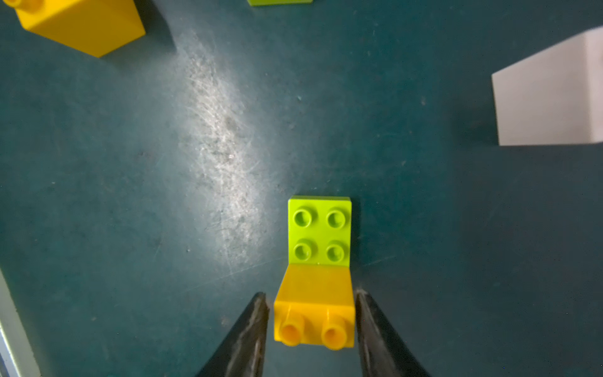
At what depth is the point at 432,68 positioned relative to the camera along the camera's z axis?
0.104m

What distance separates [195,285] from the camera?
0.129 m

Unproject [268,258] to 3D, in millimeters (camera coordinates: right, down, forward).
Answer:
(-20, 39, 123)

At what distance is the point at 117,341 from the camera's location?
5.44 inches

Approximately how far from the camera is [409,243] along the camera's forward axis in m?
0.115

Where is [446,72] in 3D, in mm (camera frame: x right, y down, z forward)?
(71, -53, 104)

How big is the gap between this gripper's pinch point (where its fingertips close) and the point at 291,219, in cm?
3.9

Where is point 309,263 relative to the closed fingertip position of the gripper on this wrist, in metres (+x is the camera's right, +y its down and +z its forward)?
(-0.001, -0.015, 0.013)

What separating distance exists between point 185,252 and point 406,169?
13.3 centimetres

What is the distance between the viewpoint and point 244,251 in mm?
123

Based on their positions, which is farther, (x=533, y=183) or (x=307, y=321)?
(x=533, y=183)

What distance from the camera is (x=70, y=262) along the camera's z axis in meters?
0.134

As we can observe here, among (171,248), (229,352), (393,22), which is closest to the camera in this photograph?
(229,352)

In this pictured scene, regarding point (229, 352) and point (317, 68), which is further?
point (317, 68)

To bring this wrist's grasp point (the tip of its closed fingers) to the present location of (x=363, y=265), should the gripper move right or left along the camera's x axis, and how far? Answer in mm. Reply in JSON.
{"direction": "right", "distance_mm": 29}

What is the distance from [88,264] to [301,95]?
16.4 centimetres

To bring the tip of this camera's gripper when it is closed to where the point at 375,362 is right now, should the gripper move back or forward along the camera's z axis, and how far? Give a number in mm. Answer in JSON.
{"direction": "back", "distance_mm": 25}

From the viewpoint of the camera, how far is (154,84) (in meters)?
0.116

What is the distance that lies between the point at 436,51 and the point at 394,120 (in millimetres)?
36

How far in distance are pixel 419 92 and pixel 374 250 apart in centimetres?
8.0

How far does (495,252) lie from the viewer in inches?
4.42

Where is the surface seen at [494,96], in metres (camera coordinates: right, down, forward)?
(0.094, -0.041, 0.104)

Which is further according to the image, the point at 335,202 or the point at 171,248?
the point at 171,248

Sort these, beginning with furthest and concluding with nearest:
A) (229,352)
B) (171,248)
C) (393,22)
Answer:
1. (171,248)
2. (393,22)
3. (229,352)

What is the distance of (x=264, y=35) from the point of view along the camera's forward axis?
4.27 inches

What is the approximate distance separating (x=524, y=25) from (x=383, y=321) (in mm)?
141
